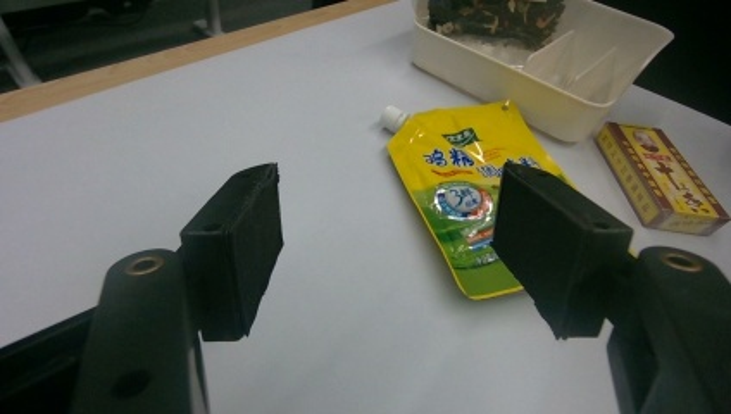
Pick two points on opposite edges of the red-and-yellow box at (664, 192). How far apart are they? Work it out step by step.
Physical span: about 12.6 cm
Edges: (610, 123), (698, 235)
Apparent span = sqrt((698 - 610)^2 + (235 - 123)^2) = 142 px
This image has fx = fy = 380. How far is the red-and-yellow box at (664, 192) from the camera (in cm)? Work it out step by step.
Distance = focal length * physical span / apparent span = 380 * 12.6 / 142 = 33.7 cm
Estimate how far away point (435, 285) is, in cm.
24.6
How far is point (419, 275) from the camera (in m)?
0.249
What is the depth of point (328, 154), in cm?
31.9
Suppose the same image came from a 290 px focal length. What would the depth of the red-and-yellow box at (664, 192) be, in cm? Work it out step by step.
Distance = focal length * physical span / apparent span = 290 * 12.6 / 142 = 25.7 cm
